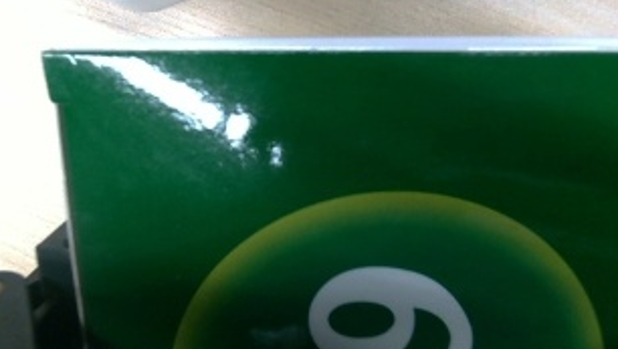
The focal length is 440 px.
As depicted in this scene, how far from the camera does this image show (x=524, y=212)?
4.6 centimetres

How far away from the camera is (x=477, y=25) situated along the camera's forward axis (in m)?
0.117

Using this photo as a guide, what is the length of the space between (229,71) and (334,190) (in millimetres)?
16

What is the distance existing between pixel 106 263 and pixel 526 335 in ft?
0.155

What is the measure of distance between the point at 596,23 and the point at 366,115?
108mm

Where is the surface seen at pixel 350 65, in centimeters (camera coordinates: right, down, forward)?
(0.4, -1.1, 4.2)

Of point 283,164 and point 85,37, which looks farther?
point 85,37

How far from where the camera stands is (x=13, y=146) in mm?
127

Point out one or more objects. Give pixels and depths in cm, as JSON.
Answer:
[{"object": "box", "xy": [388, 214], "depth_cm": 4.6}]

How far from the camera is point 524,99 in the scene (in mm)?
43

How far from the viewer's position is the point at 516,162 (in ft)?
0.145

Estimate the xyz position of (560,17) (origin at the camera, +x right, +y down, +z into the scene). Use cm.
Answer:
(6.8, -4.3, 11.6)

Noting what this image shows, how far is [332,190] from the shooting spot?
0.046m

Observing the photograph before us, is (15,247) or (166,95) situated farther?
(15,247)

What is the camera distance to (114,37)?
119 millimetres

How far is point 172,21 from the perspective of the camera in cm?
11.7

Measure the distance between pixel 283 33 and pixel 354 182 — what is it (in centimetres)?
8.3
